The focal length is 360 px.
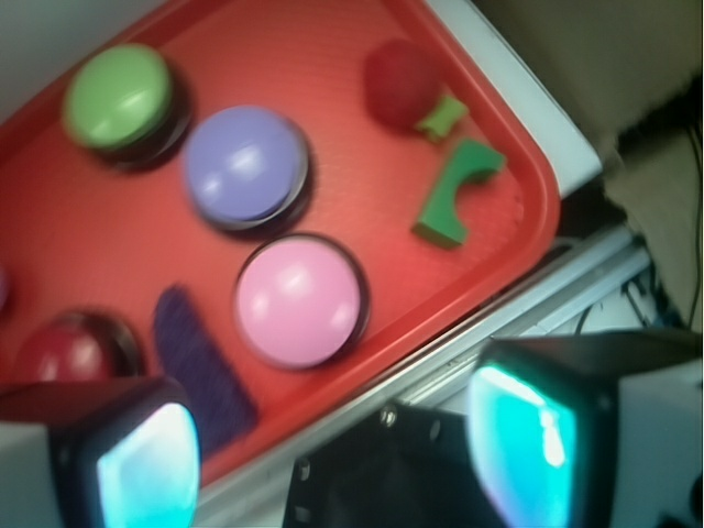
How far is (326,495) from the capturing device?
0.661 feet

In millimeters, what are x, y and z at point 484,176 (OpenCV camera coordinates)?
(96, -59, 228)

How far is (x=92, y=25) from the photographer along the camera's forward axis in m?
0.243

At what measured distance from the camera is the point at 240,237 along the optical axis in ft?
0.803

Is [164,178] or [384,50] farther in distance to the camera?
[164,178]

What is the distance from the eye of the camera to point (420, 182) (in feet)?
0.802

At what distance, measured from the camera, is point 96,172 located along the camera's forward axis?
0.256 m

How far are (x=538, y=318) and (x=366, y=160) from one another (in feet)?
0.496

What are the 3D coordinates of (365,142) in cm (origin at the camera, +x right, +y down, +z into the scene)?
(2.2, -8.7, 24.9)

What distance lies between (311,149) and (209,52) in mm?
111

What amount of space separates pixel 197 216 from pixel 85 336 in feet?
0.337

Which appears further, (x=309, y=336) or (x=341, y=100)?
(x=341, y=100)

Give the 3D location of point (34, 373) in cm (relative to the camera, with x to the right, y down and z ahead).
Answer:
(-18.4, 6.4, 20.7)

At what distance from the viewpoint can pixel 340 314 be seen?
20.6 cm

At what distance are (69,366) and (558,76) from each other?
378 mm

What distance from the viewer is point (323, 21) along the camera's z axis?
0.260m

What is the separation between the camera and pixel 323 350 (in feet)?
0.675

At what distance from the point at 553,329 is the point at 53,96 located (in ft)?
1.282

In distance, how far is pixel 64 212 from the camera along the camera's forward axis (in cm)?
25.4

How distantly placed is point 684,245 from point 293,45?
0.987 ft
